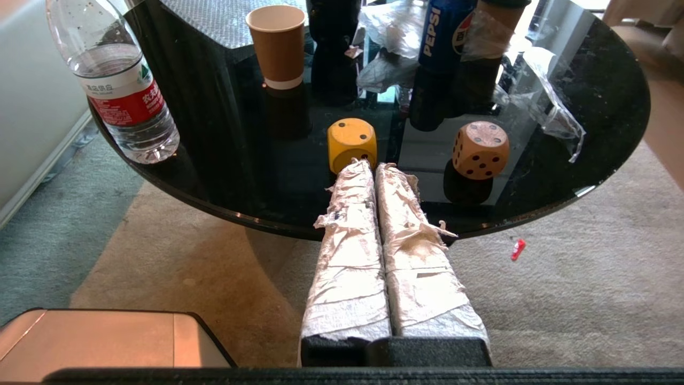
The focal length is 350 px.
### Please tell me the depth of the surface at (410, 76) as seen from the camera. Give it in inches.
About 21 inches

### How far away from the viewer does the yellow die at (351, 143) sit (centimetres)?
About 36 centimetres

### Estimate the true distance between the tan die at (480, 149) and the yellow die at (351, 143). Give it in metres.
About 0.14 metres

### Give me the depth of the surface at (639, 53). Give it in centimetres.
About 144 centimetres

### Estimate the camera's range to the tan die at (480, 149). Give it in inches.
About 14 inches

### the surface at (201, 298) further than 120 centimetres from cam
No

